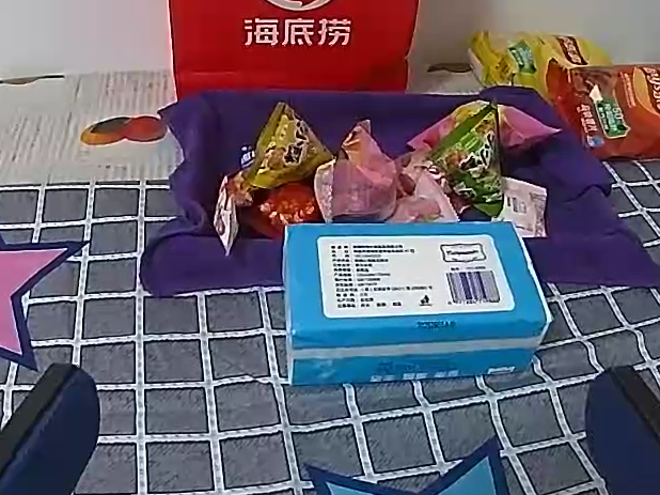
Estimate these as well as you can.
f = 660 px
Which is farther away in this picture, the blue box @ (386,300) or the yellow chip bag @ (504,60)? The yellow chip bag.
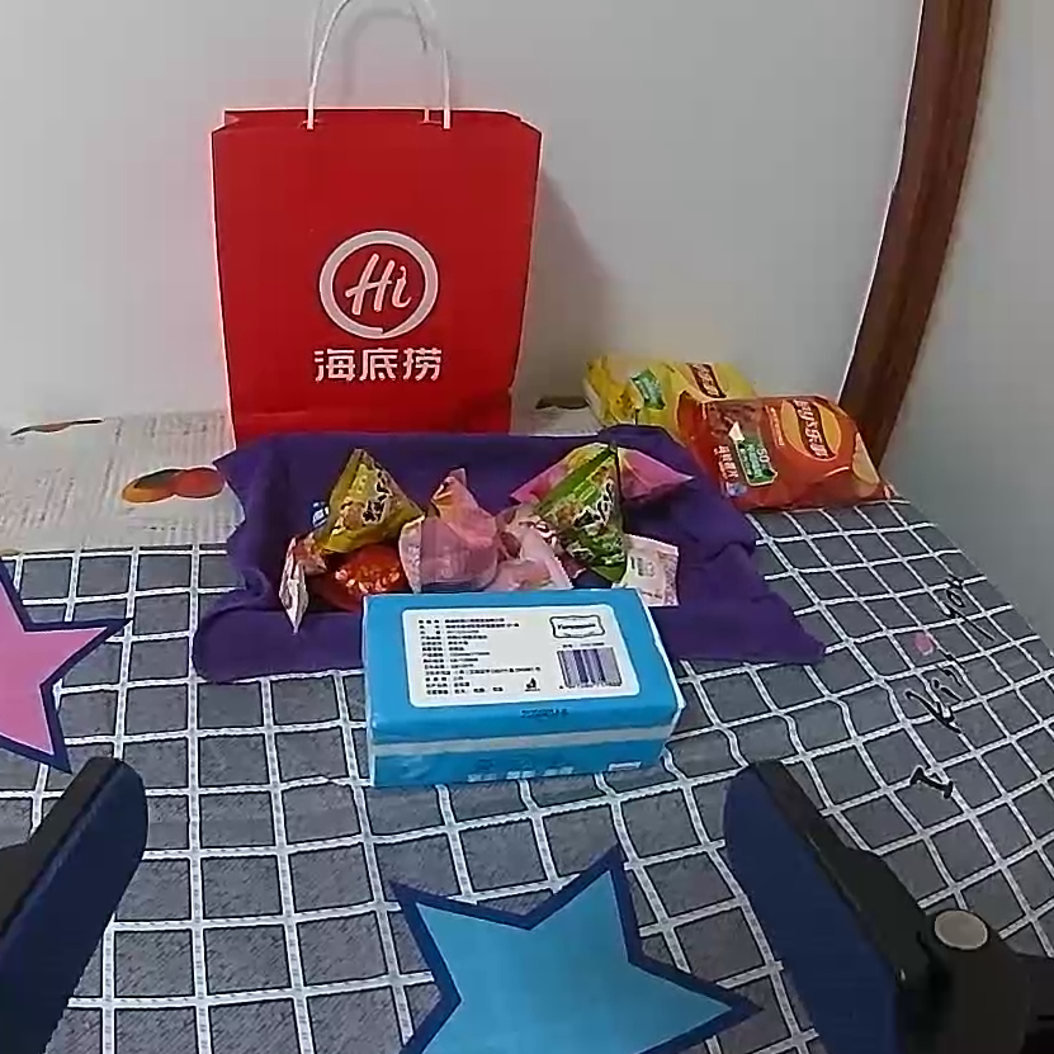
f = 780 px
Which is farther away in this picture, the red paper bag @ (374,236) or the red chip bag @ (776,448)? The red chip bag.
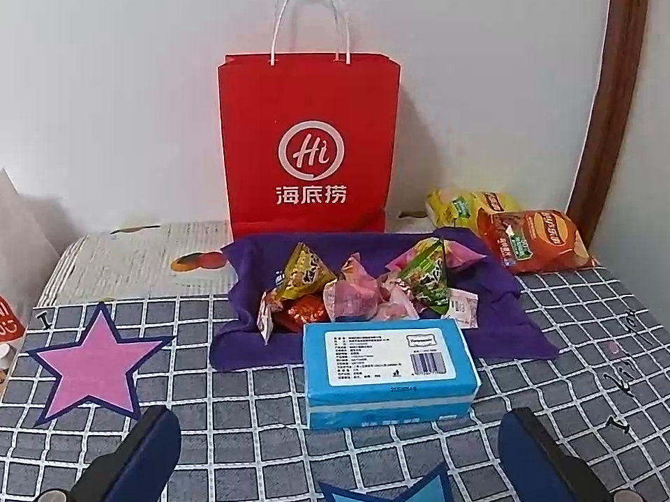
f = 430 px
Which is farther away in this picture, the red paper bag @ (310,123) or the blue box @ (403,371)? The red paper bag.
